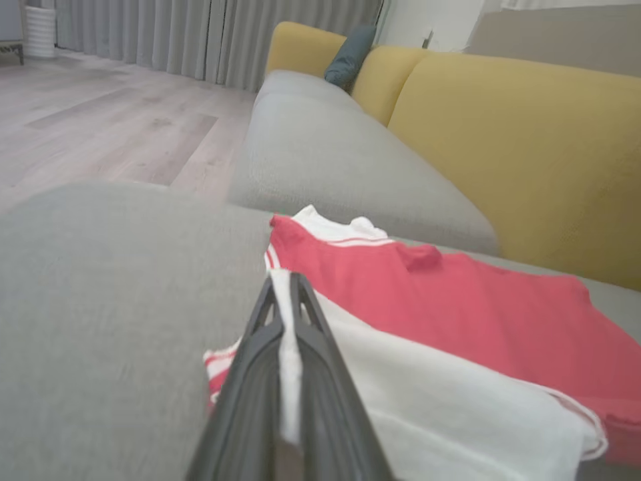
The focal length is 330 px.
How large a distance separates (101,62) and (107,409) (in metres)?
3.70

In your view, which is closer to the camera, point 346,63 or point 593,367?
point 593,367

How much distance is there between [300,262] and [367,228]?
0.14 meters

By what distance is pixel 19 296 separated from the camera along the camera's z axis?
0.20m

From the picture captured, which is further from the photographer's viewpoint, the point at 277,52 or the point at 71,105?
the point at 277,52

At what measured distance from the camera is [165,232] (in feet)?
1.03

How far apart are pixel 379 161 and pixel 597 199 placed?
41.2 centimetres

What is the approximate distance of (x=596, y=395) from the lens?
26.8cm

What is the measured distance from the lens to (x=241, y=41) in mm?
3169

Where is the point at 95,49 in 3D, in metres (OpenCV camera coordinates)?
(-2.213, -1.893, 3.007)

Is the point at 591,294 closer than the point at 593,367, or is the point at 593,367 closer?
the point at 593,367

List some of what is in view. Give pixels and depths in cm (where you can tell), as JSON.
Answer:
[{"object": "white cloth", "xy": [288, 361]}, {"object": "grey sofa seat", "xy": [338, 160], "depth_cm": 71.5}]

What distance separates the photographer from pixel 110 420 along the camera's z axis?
0.511ft

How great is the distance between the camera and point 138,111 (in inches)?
72.76

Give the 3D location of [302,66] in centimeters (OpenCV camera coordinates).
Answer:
(-13.7, -131.2, 250.5)

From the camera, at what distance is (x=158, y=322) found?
0.708 ft

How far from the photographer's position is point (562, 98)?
71.6 centimetres

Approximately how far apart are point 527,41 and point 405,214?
1113 millimetres
